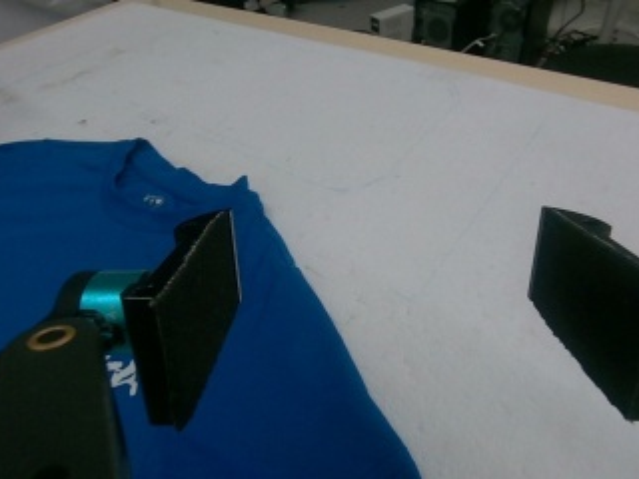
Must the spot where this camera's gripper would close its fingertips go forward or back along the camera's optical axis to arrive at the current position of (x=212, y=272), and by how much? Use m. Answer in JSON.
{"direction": "back", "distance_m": 0.018}

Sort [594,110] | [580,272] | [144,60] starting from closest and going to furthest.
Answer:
[580,272], [594,110], [144,60]

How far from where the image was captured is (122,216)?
0.996 ft

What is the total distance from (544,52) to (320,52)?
157.2 cm

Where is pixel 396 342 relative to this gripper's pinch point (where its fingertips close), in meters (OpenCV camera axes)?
(0.024, 0.044, 0.101)

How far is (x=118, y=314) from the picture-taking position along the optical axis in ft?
0.254

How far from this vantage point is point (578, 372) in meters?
0.190

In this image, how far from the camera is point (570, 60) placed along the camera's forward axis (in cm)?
86.6

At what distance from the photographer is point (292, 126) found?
369 mm

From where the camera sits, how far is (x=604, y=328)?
0.078 m

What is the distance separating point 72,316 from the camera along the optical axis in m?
0.077

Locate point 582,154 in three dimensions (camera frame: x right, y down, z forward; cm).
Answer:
(18.5, -6.0, 29.5)

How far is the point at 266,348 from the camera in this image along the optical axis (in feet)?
0.708

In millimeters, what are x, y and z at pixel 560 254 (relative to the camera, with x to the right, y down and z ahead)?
(52, 3, 91)

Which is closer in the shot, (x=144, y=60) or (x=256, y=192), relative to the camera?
(x=256, y=192)

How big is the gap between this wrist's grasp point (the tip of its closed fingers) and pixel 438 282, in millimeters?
135

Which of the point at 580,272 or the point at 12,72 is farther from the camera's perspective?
the point at 12,72

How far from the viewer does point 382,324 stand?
22.2cm

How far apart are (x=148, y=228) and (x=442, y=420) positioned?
21.4 centimetres

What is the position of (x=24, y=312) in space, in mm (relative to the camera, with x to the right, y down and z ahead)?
(-170, 42, 258)

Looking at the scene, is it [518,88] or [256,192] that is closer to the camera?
[256,192]

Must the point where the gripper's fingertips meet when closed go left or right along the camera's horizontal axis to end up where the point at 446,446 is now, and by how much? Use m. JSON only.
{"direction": "right", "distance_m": 0.038}

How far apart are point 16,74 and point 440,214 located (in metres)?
0.541

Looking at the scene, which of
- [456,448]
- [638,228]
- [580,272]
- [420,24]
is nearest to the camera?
[580,272]

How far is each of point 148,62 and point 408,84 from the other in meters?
0.310

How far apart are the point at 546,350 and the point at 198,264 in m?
0.178

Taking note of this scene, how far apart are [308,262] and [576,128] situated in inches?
9.07
